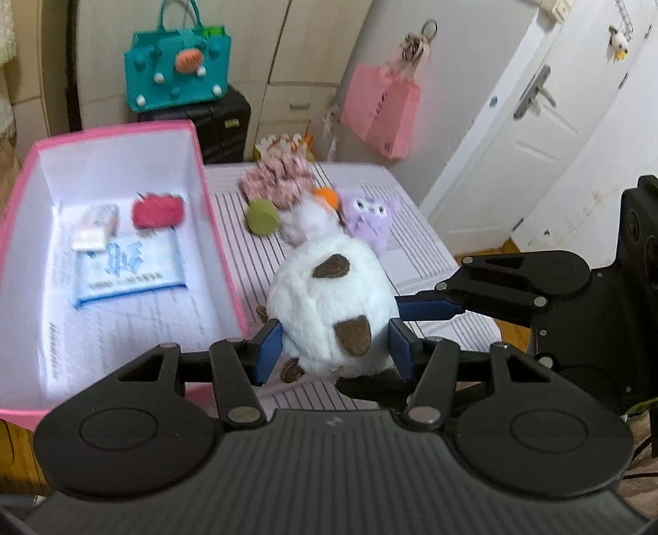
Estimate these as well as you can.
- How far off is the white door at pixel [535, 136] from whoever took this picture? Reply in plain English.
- 90.9 centimeters or so.
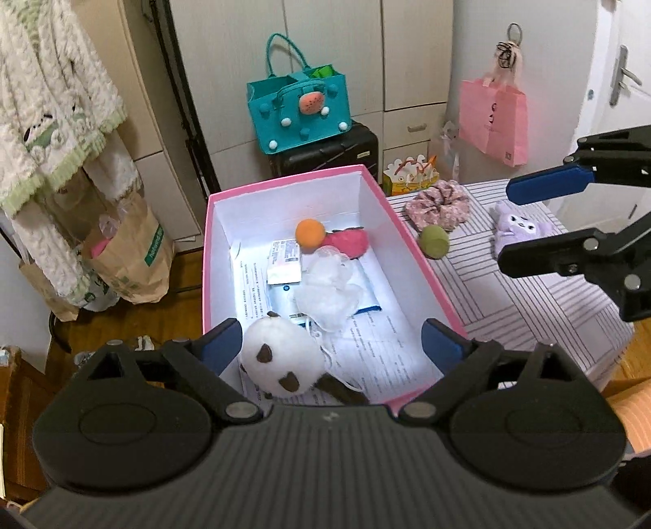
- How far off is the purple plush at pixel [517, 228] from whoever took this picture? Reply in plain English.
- 39.3 centimeters or so.
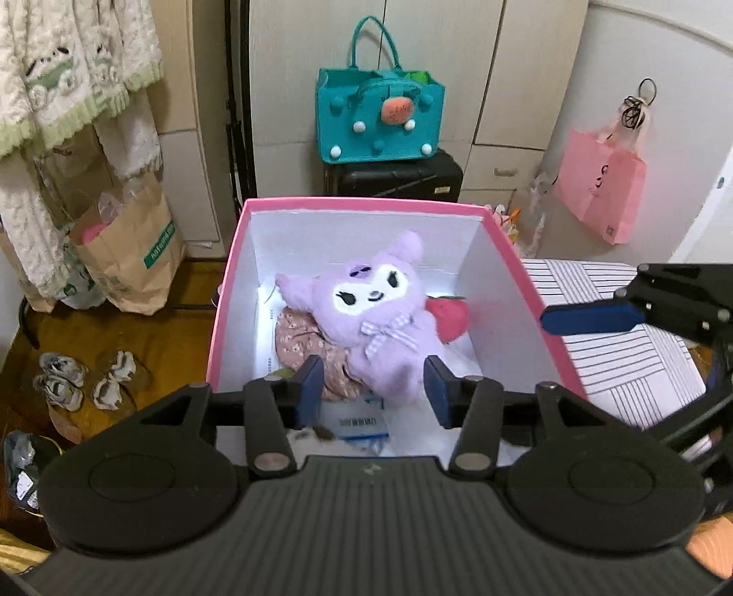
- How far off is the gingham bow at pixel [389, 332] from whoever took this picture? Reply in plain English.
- 20.2 centimeters or so.
